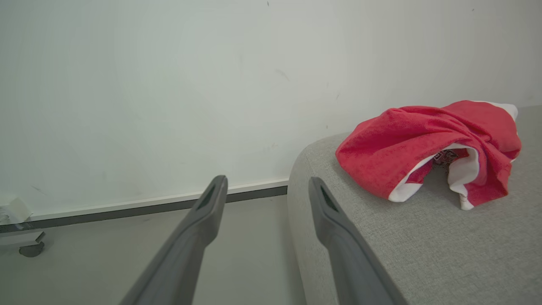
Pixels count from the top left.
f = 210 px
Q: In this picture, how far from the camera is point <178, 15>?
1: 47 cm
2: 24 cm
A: 1
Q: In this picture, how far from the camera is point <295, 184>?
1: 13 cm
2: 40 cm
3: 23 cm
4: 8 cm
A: 2
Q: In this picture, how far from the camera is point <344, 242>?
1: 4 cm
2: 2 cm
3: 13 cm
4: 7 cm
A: 4
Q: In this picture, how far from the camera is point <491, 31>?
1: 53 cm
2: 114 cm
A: 1
